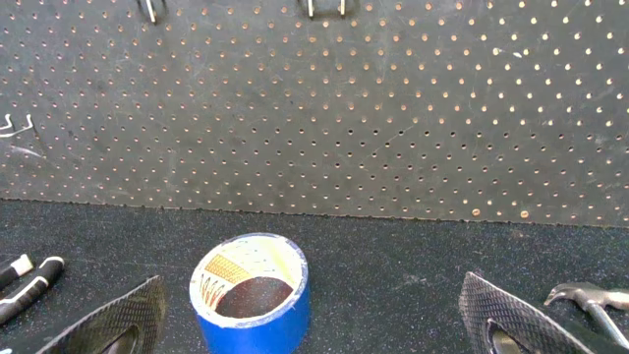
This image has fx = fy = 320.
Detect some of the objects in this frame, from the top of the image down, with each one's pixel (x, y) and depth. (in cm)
black handled tool: [49, 270], 30.2 cm
metal claw hammer: [592, 299], 25.7 cm
blue tape roll: [281, 330], 21.6 cm

